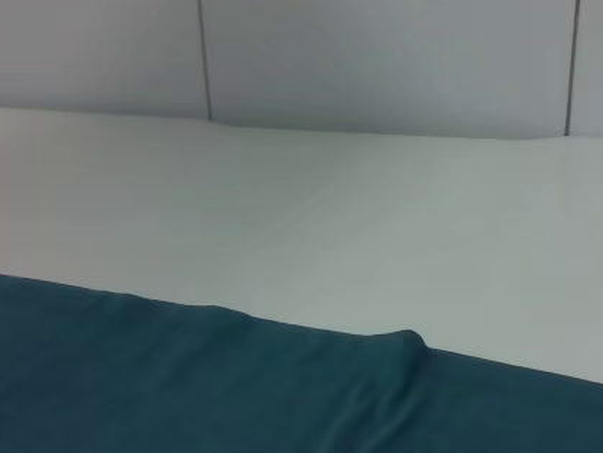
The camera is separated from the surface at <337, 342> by 49.3 centimetres.
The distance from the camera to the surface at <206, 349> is 49.3 centimetres.
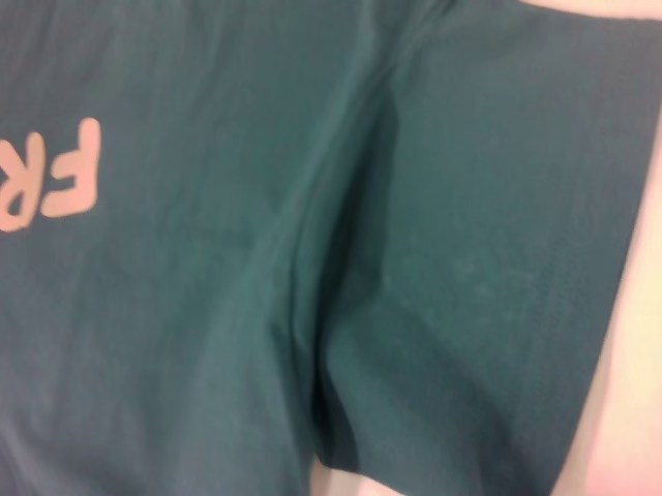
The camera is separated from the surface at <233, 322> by 24.3 centimetres.
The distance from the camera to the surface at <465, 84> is 23.8 centimetres.
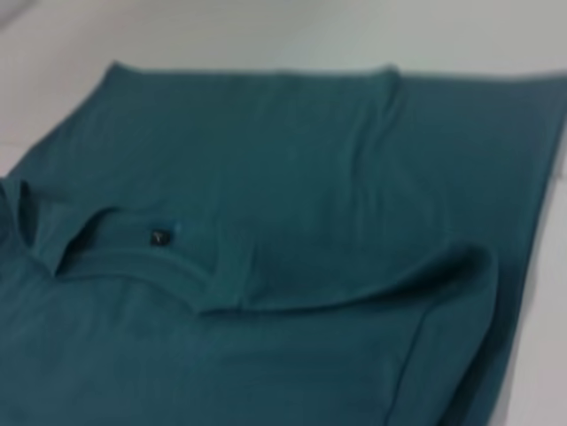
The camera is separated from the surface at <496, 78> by 47.8 centimetres.
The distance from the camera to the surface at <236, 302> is 38.1 centimetres.
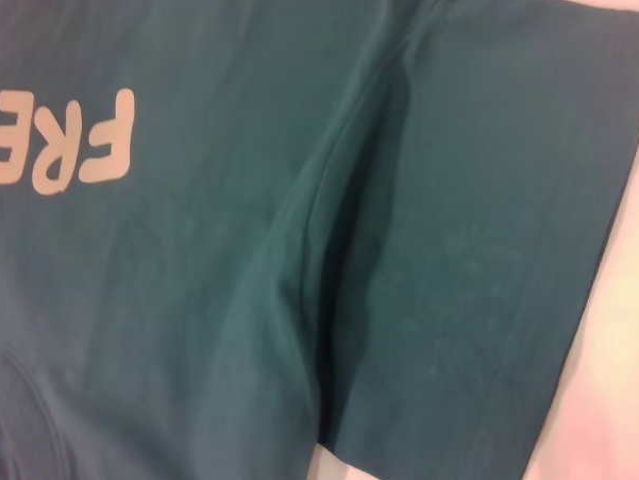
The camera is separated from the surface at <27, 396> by 32.4 centimetres.
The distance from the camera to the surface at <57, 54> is 36.9 centimetres.
